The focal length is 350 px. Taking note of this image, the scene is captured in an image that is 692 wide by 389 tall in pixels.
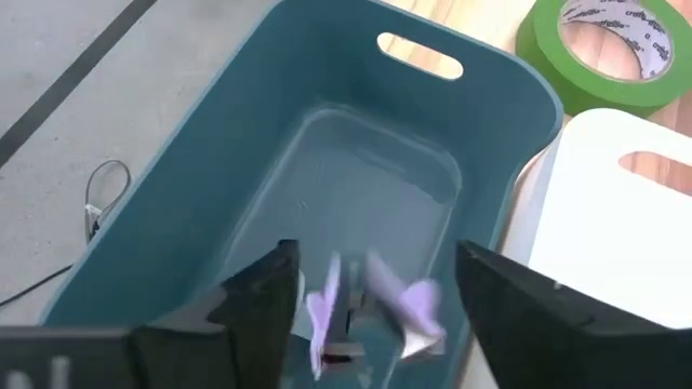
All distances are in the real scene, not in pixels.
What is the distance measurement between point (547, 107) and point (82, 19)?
1662 millimetres

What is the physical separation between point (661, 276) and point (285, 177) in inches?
9.32

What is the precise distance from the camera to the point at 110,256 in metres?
0.130

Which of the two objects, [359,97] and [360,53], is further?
[359,97]

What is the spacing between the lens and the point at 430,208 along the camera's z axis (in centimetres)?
21.7

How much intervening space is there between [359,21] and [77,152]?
4.124ft

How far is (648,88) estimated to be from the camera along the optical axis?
0.235m

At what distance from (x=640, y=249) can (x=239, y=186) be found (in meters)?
0.246

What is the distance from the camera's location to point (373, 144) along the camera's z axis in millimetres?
229

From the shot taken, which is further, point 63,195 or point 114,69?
point 114,69

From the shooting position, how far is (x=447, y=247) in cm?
20.5

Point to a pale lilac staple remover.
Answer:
(420, 307)

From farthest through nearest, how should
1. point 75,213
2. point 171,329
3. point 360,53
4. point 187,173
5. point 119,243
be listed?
1. point 75,213
2. point 360,53
3. point 187,173
4. point 119,243
5. point 171,329

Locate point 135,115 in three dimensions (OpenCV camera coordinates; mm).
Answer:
(-708, -277, 1153)

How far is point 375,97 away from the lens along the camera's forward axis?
0.219 metres

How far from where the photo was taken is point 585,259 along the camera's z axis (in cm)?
21.2

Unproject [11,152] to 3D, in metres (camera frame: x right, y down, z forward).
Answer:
(-1.049, -0.141, 1.077)

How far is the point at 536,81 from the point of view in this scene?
16.0 cm
